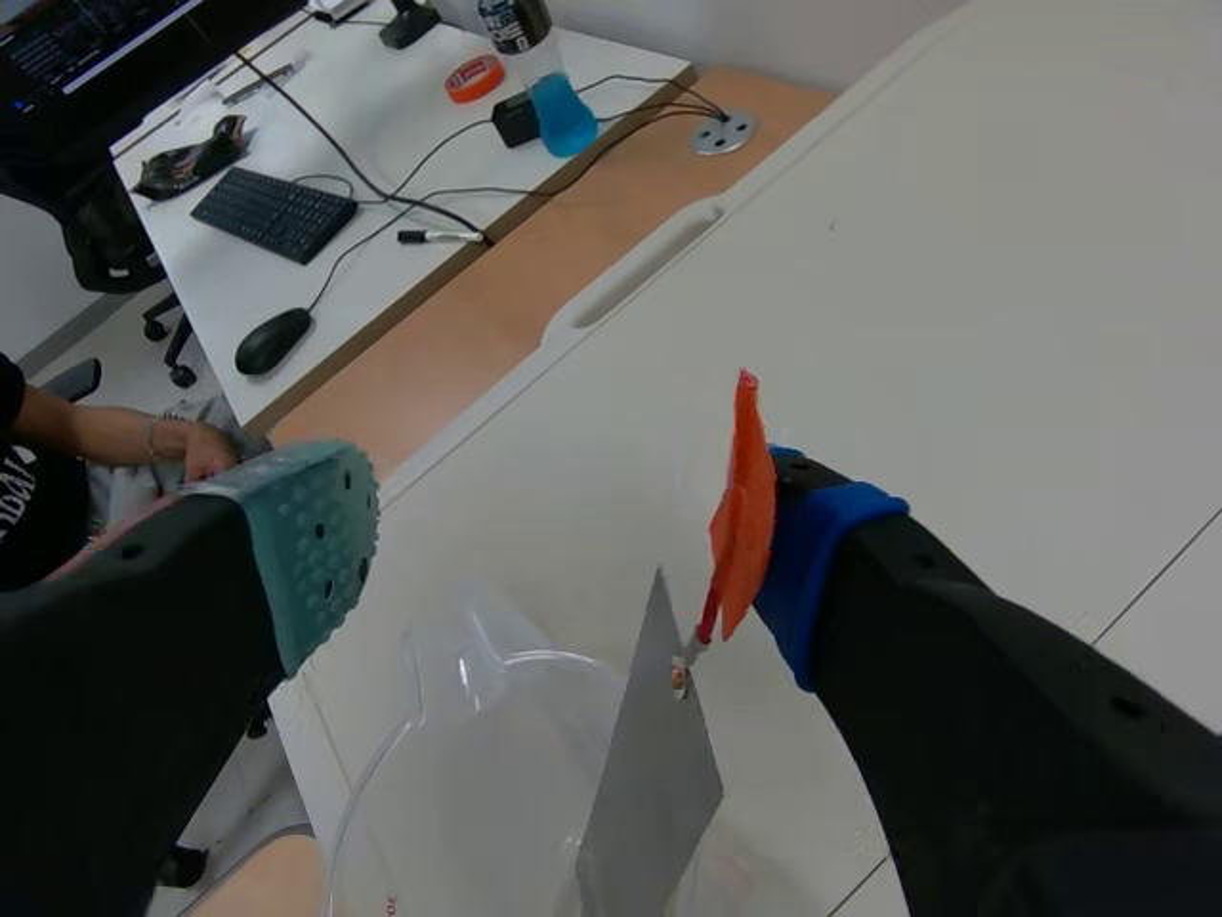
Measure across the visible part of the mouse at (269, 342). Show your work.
Actual size ≈ 10.0 cm
Edge pixels: (241, 371), (302, 310)
Size in the image = √((302 - 241)² + (371 - 310)²) = 86 px
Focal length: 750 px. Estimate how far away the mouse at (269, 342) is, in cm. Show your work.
Depth = focal length × actual size / size in the image = 750 × 10.0 / 86 = 87.2 cm
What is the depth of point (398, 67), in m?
1.255
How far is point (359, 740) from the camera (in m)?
0.300
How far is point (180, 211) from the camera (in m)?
1.260
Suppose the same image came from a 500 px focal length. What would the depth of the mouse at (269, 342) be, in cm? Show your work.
Depth = focal length × actual size / size in the image = 500 × 10.0 / 86 = 58.1 cm
